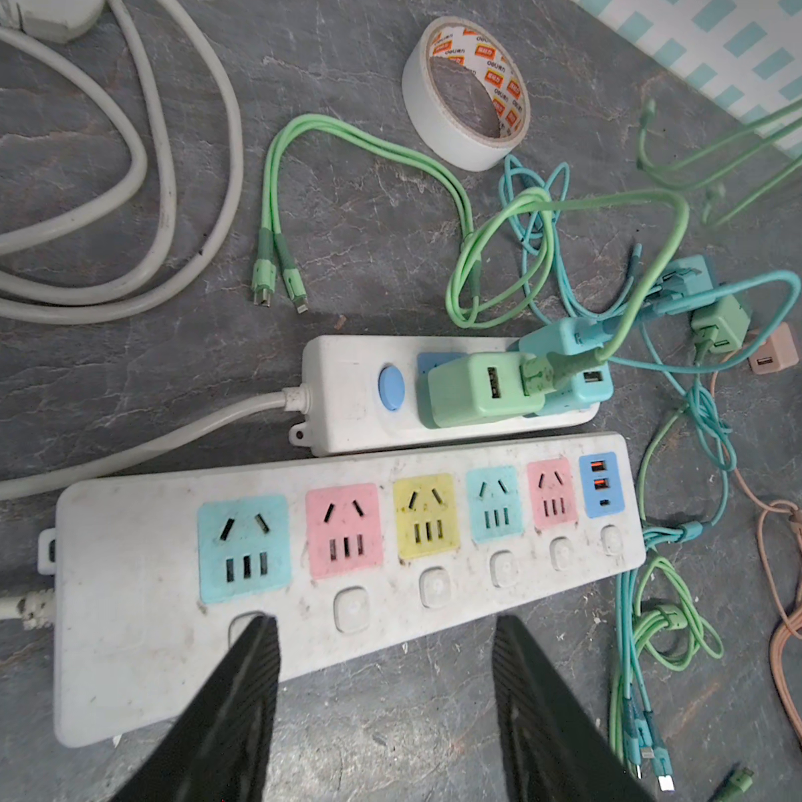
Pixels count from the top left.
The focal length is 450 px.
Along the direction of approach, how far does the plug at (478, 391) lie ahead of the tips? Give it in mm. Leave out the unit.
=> 100
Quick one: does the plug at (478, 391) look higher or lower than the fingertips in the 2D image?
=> Higher.
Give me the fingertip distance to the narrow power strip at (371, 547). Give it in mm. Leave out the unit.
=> 100
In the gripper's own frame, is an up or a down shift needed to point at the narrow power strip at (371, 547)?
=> down
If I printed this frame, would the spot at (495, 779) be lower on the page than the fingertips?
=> Yes.
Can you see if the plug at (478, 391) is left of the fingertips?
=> No.
